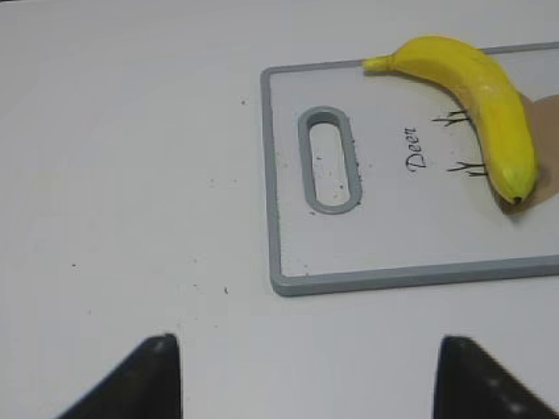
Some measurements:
tool tip to the board at pixel [450, 273] along axis: 26.6 cm.
required lateral move for the board at pixel [450, 273]: Right.
